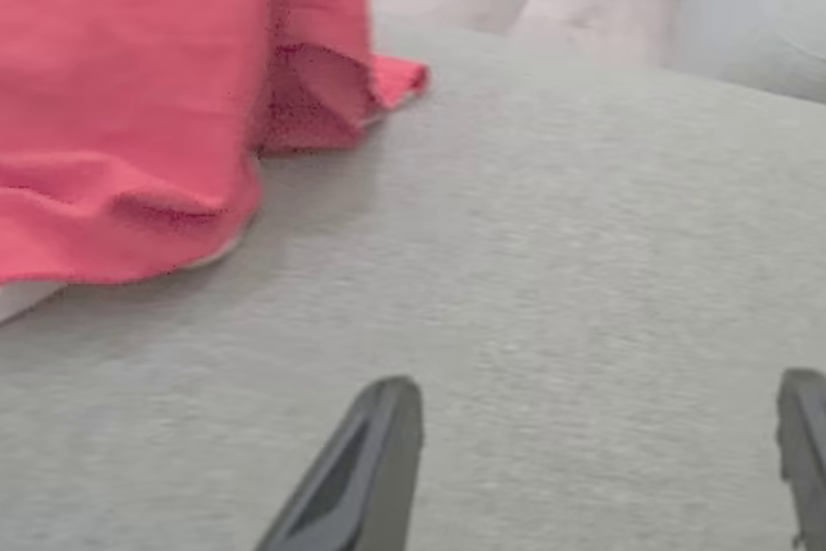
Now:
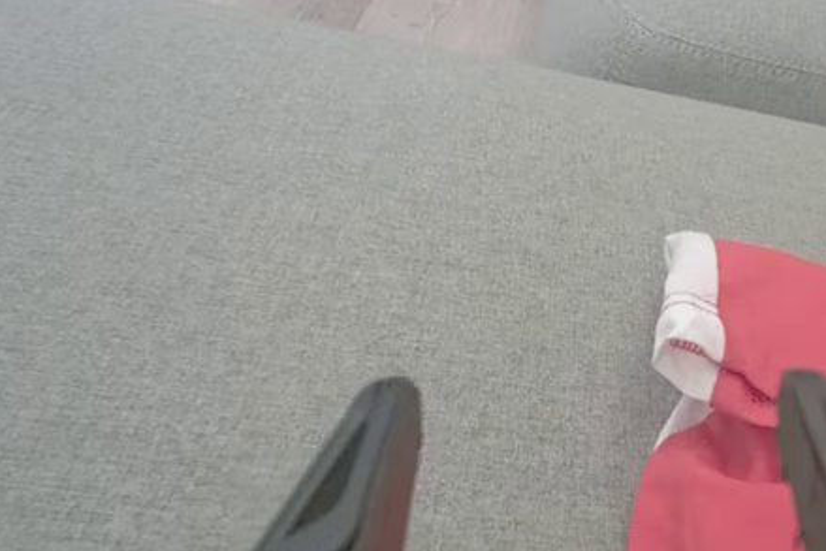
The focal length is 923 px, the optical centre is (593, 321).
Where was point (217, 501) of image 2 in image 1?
[527, 401]
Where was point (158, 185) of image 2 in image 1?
[432, 160]
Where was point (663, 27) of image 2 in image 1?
[818, 51]
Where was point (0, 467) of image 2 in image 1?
[353, 365]
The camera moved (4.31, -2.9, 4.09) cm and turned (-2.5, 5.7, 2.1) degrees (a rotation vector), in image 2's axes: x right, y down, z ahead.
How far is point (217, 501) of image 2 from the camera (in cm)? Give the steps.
In image 1: (527, 401)
Lens distortion: small
Without the rotation = (527, 401) rotated by (2.5, -5.7, -2.1) degrees = (436, 365)
Parallax in x = 436 - 217 = 219 px
Pixels from centre = 436 - 593 = -157 px
Depth = (focal length * move right - pixels from centre * move ahead) / parallax = (923 * 4.31 - (-157) * 4.09) / 219 = (3978.13 - (-642.13)) / 219 = 4620.26 / 219 = 21.1 cm
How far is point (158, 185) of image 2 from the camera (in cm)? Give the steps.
In image 1: (432, 160)
Lens distortion: small
Without the rotation = (432, 160) rotated by (2.5, -5.7, -2.1) degrees = (327, 122)
Parallax in x = 327 - 158 = 169 px
Pixels from centre = 327 - 593 = -266 px
Depth = (focal length * move right - pixels from centre * move ahead) / parallax = (923 * 4.31 - (-266) * 4.09) / 169 = (3978.13 - (-1087.94)) / 169 = 5066.07 / 169 = 30.0 cm
